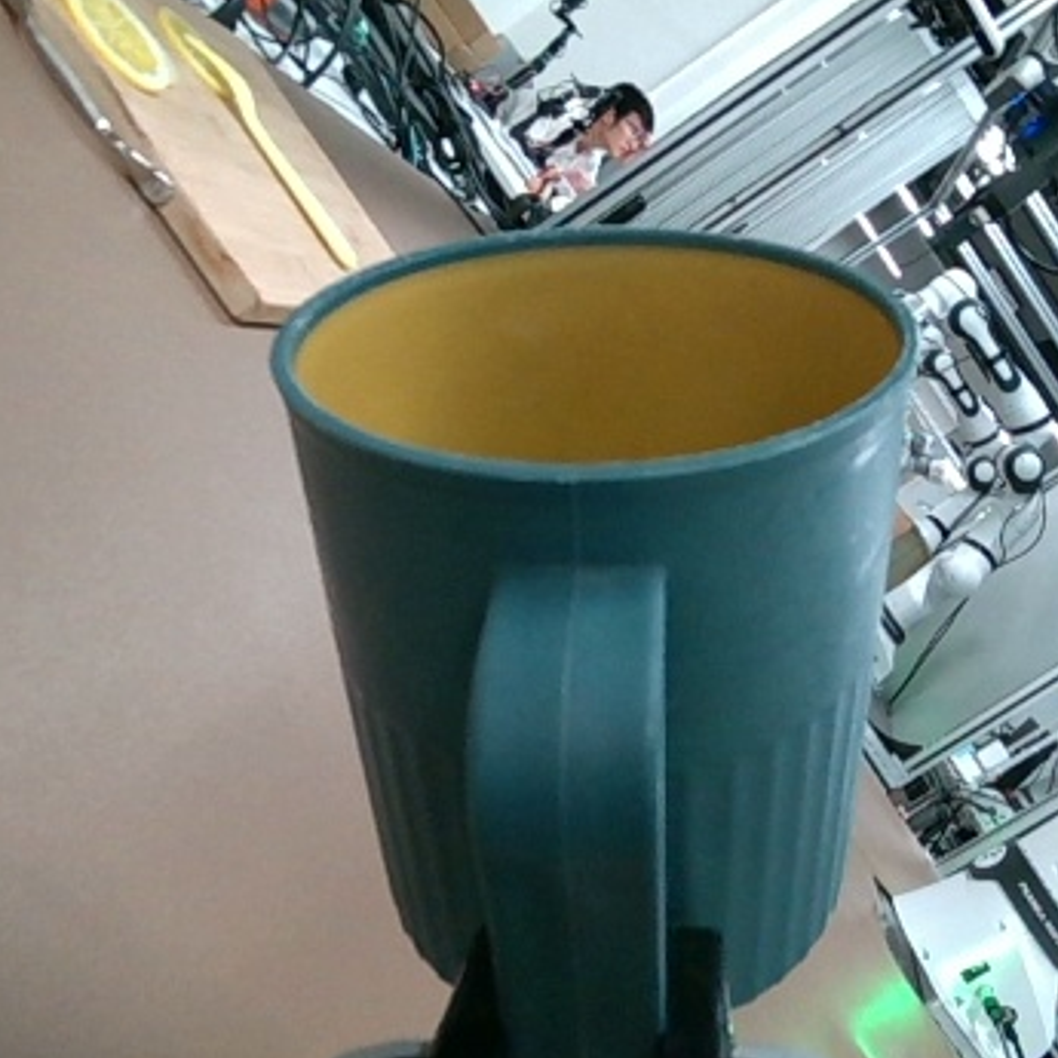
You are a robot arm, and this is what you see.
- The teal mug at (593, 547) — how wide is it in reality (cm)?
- 6.6 centimetres
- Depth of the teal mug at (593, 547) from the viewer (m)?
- 0.120 metres
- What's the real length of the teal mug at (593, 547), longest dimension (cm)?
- 11.7 centimetres
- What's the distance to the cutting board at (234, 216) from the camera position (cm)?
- 57.8 centimetres
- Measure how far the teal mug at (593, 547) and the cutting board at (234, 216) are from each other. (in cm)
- 52.6 centimetres
